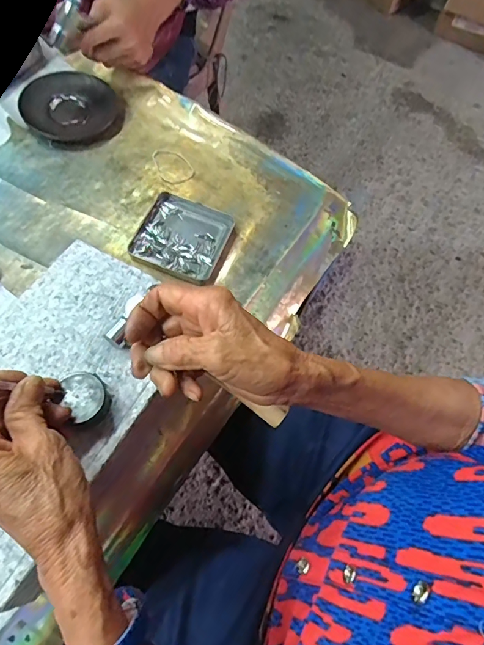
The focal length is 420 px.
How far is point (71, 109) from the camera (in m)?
0.548
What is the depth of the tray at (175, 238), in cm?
48.5
